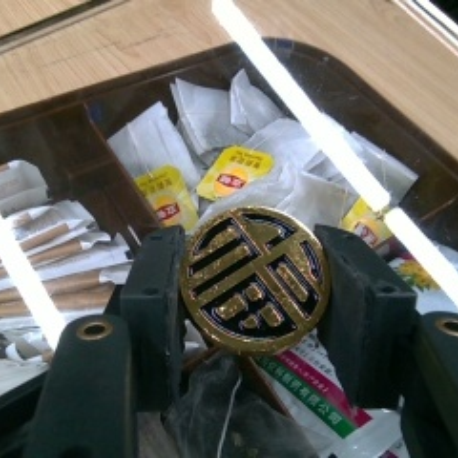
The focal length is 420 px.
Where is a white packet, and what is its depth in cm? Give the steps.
Position in the image: (254, 109)
Endpoints: (231, 89), (264, 126)
Size in pixels = √((264 - 231)² + (126 - 89)²) = 50 px
Physical size ≈ 2.7 cm
Distance = focal length · physical size / size in pixels = 420 · 2.7 / 50 = 22.7 cm
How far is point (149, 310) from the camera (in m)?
0.07
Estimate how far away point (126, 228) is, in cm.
19.3
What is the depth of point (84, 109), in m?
0.19
